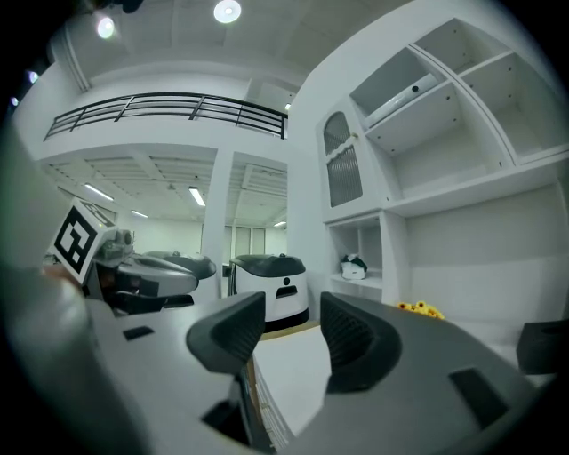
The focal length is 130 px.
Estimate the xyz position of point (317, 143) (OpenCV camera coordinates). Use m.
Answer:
(0.188, -0.506, 0.727)

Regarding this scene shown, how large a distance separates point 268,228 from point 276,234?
1.265ft

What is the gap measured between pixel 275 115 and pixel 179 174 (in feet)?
7.606

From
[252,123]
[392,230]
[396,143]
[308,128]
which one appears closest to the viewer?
[392,230]

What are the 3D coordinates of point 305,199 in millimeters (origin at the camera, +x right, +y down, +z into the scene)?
(193, -283, 1368)

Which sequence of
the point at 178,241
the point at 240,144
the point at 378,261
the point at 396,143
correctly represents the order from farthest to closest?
the point at 178,241 → the point at 240,144 → the point at 378,261 → the point at 396,143

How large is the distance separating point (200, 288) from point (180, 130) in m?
2.002

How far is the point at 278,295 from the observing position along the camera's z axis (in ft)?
2.674

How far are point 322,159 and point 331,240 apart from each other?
44.0 centimetres

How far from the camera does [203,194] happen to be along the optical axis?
314.2 cm

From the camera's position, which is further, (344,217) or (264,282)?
(264,282)

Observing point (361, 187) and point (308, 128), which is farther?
point (308, 128)

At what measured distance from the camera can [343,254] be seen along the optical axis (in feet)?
2.102

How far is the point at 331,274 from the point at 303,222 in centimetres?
83.1

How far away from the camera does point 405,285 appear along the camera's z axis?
0.414 m

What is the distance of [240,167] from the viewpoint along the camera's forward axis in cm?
221.5

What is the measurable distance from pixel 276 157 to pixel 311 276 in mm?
1651

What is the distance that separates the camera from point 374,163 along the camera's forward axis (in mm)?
419

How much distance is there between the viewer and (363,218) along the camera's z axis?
455 millimetres

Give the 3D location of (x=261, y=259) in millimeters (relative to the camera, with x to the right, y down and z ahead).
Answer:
(-166, 222, 869)

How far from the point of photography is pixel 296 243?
147.7 centimetres

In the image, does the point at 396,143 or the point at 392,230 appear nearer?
the point at 392,230

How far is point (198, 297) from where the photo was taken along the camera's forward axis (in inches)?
25.50
